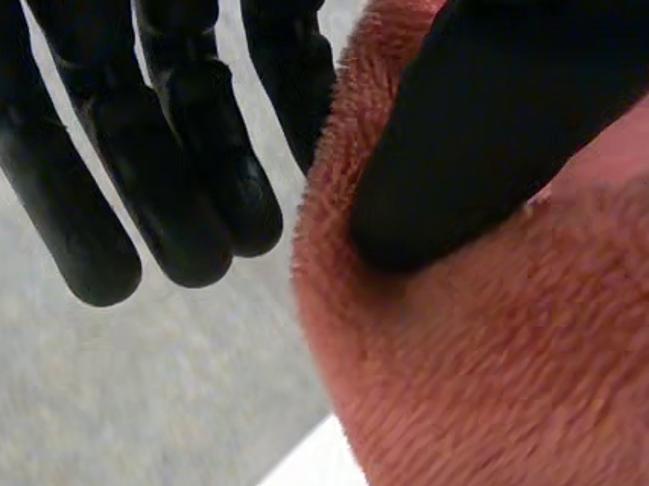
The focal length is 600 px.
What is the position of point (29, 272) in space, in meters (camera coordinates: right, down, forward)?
(-0.314, 0.031, 0.605)

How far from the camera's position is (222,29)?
714mm

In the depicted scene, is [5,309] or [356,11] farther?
[356,11]

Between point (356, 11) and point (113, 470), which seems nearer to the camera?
point (113, 470)

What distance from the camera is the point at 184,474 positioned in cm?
64.9

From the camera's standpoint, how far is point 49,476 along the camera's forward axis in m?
0.593

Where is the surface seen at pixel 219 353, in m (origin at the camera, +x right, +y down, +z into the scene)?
(-0.122, 0.128, 0.678)

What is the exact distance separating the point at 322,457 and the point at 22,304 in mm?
362

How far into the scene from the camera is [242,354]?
2.258ft

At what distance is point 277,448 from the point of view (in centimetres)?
69.4

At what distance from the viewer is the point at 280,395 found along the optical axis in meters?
0.702

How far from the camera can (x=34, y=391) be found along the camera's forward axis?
595 mm

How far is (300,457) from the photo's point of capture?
26.41 inches

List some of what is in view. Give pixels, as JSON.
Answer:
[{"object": "cloth", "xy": [534, 413]}]

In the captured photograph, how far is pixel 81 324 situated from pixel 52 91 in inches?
10.08

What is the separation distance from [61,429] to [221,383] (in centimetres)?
18.1

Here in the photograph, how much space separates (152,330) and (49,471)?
0.186 metres
